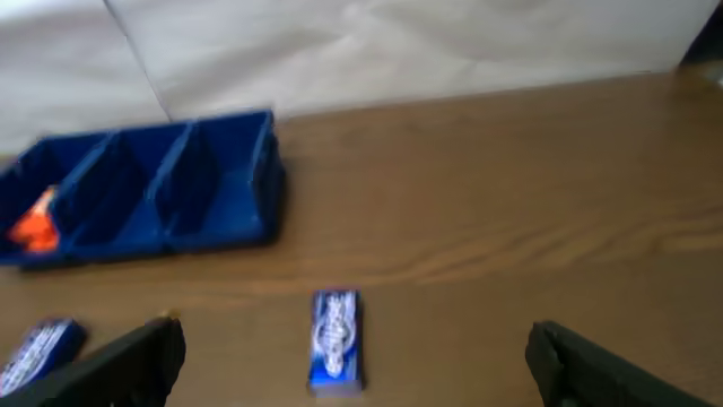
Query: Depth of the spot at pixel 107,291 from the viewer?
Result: The camera is 365 millimetres from the spot at pixel 107,291.
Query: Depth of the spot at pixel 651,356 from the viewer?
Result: The camera is 261 millimetres from the spot at pixel 651,356.
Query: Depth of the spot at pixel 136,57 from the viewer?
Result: The camera is 515 millimetres from the spot at pixel 136,57.
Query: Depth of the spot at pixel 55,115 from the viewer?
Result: The camera is 570 millimetres from the spot at pixel 55,115.
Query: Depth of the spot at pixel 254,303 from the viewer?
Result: The camera is 334 millimetres from the spot at pixel 254,303.
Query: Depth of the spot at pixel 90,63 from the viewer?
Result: The camera is 518 millimetres from the spot at pixel 90,63.
